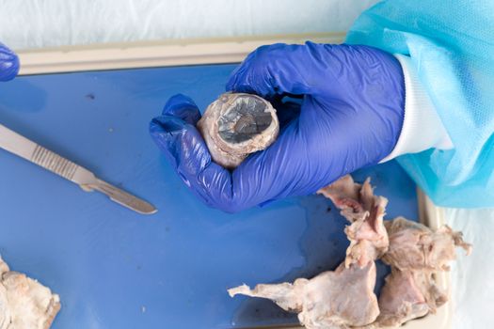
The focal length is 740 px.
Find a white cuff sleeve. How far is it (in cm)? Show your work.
Location: (418, 117)
Opposite edges: (409, 57), (422, 150)
Apparent size = √((422 − 409)² + (150 − 57)²) = 94 px
Physical size ≈ 4.9 cm
Distance from the camera = focal length × physical size ÷ apparent size = 740 × 4.9 ÷ 94 = 38.6 cm
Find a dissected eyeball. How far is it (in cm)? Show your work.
Location: (238, 127)
Opposite edges: (206, 144), (274, 109)
Apparent size = √((274 − 206)² + (144 − 109)²) = 76 px
Physical size ≈ 3.6 cm
Distance from the camera = focal length × physical size ÷ apparent size = 740 × 3.6 ÷ 76 = 35.1 cm
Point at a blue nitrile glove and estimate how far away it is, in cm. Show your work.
Location: (310, 138)
Opposite edges: (176, 168), (402, 82)
Apparent size = √((402 − 176)² + (168 − 82)²) = 242 px
Physical size ≈ 12.2 cm
Distance from the camera = focal length × physical size ÷ apparent size = 740 × 12.2 ÷ 242 = 37.3 cm
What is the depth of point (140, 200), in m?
0.423
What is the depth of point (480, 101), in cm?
37.2
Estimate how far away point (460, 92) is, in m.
0.375
